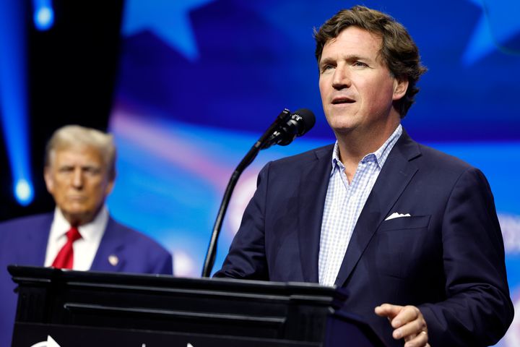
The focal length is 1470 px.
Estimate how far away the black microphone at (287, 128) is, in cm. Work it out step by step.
Edge pixels: (262, 148), (315, 115)
True size across the view ≈ 20.2 cm
Size in the image = √((315 − 262)² + (148 − 115)²) = 62 px
Distance = focal length × true size ÷ size in the image = 1470 × 20.2 ÷ 62 = 478.9 cm
